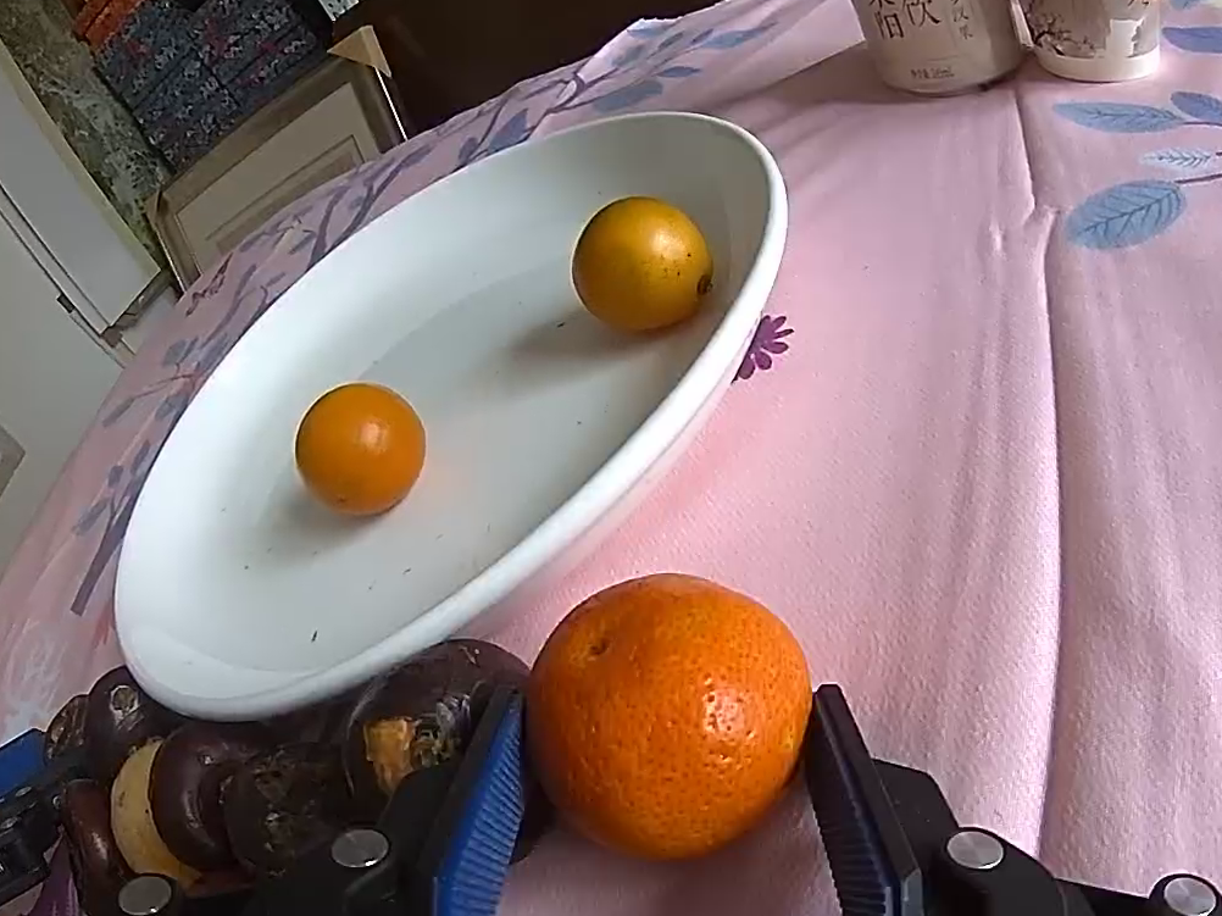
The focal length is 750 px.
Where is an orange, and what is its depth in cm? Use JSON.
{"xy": [668, 690], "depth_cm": 10.2}
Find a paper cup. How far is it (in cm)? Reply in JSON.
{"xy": [1082, 9], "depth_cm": 19.0}
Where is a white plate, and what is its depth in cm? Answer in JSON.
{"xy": [255, 603], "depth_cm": 20.9}
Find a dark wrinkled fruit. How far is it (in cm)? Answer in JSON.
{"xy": [201, 751], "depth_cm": 14.1}
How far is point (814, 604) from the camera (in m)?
0.14
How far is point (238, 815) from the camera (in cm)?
12.6
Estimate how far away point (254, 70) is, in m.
1.06
